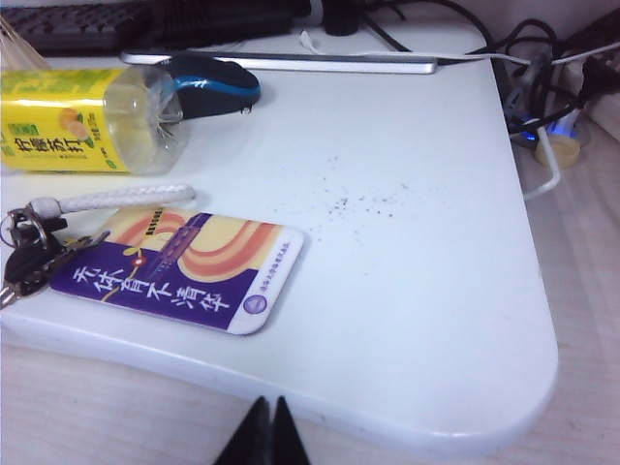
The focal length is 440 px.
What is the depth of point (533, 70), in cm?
38.9
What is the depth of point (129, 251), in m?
0.22
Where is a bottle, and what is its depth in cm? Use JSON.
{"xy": [70, 120], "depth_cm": 25.6}
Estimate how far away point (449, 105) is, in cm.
33.4
